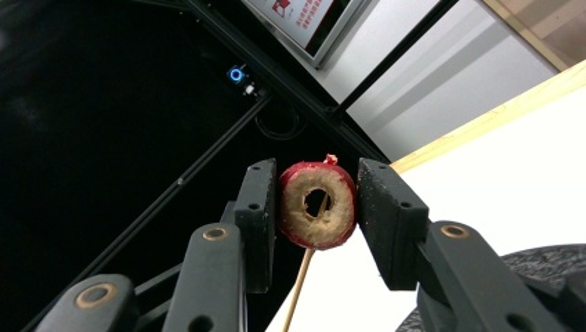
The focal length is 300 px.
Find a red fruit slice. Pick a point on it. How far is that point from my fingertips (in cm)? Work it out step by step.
Where the fingertips would meet: at (316, 183), depth ≈ 11.2 cm
Red fruit slice: at (301, 226), depth ≈ 8.3 cm
Forward = object depth - fingertip depth = 8.3 - 11.2 = -2.9 cm
Right of the fingertips ≈ -0.6 cm
Down from the fingertips ≈ 1.0 cm
Distance = √(forward² + right² + down²) = √((-2.9)² + (-0.6)² + 1.0²) = 3.1 cm
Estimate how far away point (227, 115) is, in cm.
143.9
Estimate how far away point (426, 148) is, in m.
0.51
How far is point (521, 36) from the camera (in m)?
1.18
